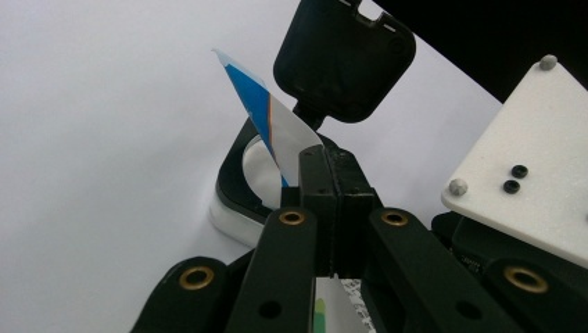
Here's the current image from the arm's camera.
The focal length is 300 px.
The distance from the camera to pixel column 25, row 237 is 201 mm.
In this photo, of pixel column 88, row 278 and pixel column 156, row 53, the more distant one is pixel column 156, row 53.
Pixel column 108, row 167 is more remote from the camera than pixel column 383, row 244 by 171 mm.
